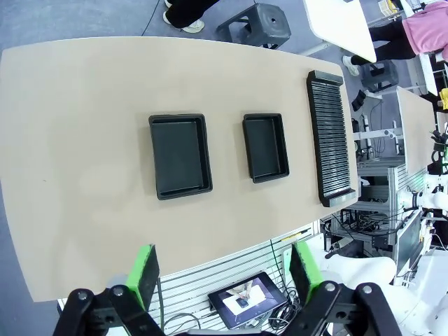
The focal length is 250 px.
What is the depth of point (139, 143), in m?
0.552
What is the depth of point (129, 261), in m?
0.535
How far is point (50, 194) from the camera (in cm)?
45.0
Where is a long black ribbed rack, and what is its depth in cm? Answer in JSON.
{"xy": [324, 90], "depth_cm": 84.4}
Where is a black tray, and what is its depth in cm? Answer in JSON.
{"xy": [179, 136], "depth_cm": 59.9}
